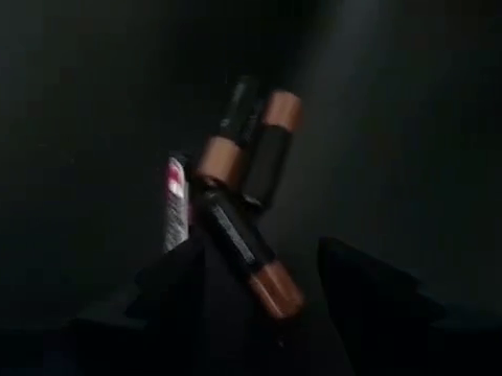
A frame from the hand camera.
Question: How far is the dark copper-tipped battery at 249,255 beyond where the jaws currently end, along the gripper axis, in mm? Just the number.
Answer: 8

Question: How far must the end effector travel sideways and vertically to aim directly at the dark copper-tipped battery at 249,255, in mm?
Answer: left by 3, down by 7

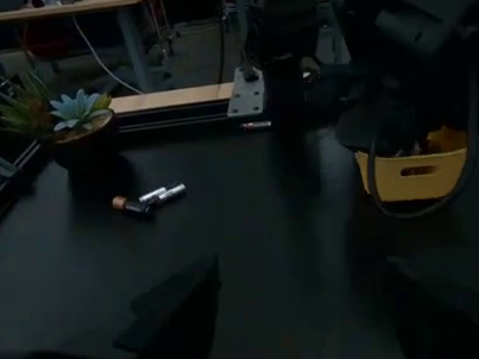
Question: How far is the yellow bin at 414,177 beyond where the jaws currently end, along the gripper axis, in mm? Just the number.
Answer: 246

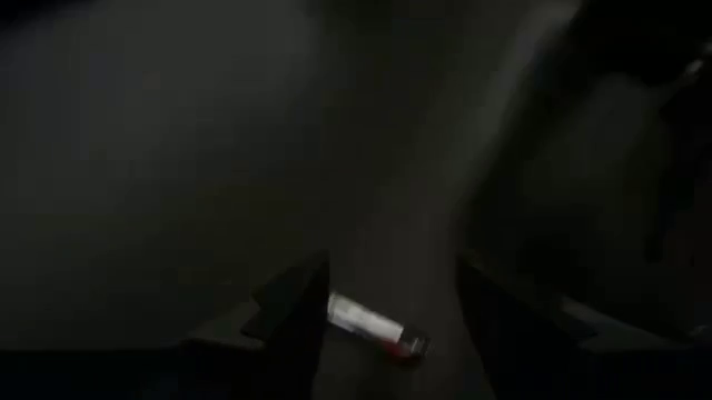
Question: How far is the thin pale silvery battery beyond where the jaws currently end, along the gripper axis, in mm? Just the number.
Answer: 28

